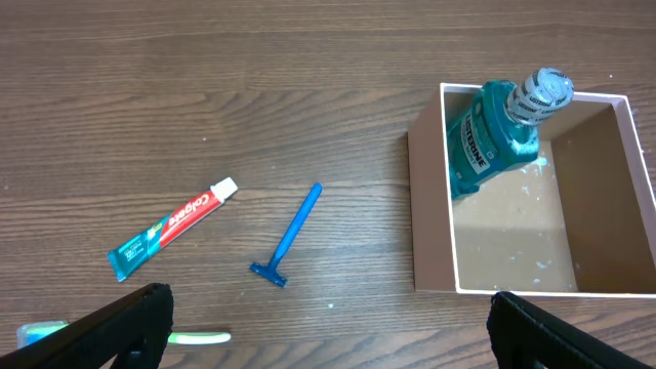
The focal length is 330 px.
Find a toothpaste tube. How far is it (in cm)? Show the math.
Position in the image: (133, 254)
Endpoints: (114, 268), (230, 178)
Span in pixels = sqrt((230 - 114)^2 + (268 - 178)^2) = 147 px
Real span: about 14.5 cm
Distance = focal length * real span / span in pixels = 330 * 14.5 / 147 = 32.6 cm
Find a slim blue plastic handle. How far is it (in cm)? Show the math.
Position in the image: (313, 196)
Endpoints: (271, 268), (319, 184)
Span in pixels = sqrt((319 - 271)^2 + (268 - 184)^2) = 97 px
Real span: about 10.2 cm
Distance = focal length * real span / span in pixels = 330 * 10.2 / 97 = 34.7 cm
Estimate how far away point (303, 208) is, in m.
0.357
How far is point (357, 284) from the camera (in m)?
0.350
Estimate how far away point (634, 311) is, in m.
0.363
